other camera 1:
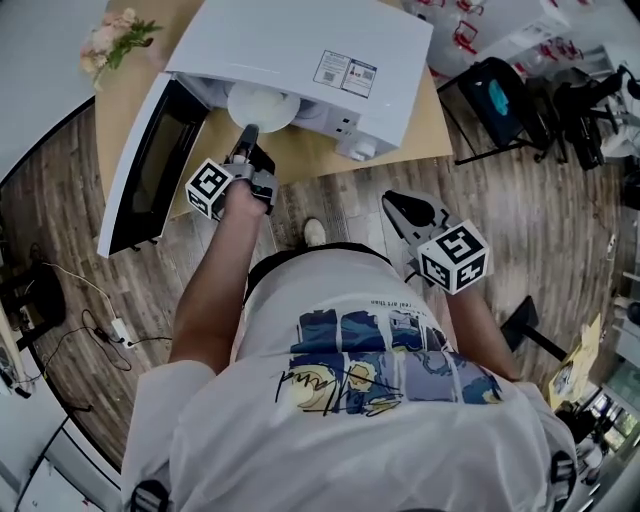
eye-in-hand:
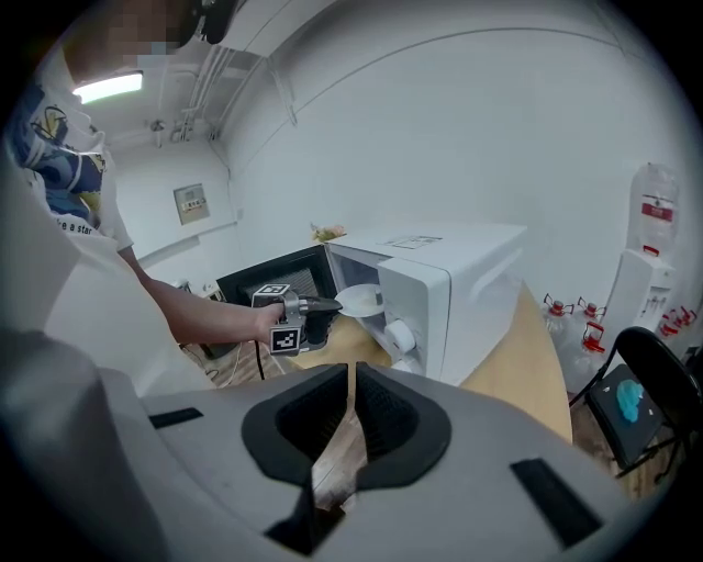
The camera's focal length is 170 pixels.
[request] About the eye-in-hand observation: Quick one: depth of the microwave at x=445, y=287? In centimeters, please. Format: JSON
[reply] {"result_cm": 13.0}
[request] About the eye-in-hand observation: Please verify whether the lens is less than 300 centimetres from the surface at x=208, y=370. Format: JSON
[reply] {"result": true}
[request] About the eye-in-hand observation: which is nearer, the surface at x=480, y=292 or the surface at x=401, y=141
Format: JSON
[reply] {"result": "surface at x=480, y=292"}
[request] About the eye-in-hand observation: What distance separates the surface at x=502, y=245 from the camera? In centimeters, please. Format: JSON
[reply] {"result_cm": 16.7}
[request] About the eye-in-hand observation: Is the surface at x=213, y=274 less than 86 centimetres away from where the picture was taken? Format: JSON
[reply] {"result": false}
